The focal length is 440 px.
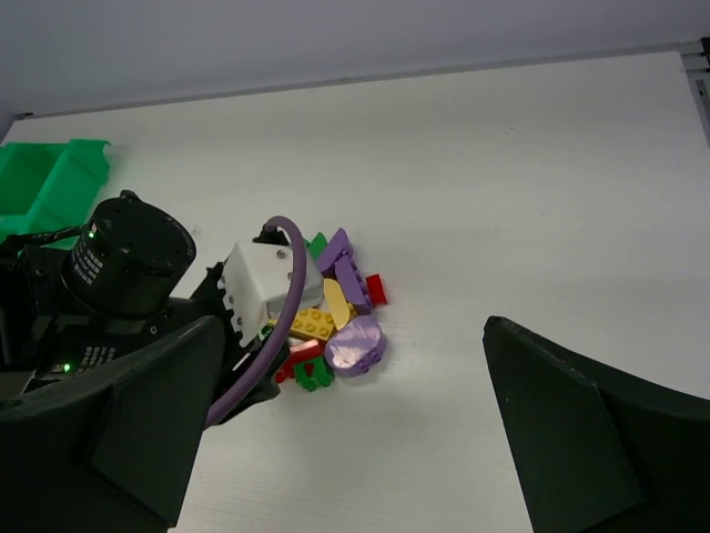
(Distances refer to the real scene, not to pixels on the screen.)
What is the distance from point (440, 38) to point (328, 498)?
599mm

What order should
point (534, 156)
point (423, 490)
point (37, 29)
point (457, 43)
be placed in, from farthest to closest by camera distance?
point (37, 29)
point (457, 43)
point (534, 156)
point (423, 490)

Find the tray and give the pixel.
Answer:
[44, 183]

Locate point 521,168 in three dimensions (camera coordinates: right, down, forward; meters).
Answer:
(0.203, -0.114, 0.516)

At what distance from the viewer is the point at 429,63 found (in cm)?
65.6

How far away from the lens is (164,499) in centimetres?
10.6

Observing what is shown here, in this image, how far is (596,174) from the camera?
489 mm

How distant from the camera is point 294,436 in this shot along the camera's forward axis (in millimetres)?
434

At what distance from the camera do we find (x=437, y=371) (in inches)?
16.96

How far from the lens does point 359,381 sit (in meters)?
0.445

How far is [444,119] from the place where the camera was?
22.88 inches

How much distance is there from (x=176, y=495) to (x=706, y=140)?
0.602 meters

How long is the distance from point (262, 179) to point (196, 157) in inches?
5.20

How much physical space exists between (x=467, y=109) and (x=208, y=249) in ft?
1.280

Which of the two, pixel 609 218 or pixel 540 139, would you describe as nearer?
pixel 609 218

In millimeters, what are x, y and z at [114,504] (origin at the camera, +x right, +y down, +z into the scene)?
(-47, 47, 85)

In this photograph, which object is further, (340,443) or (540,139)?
(540,139)

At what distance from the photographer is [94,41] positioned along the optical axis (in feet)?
2.282
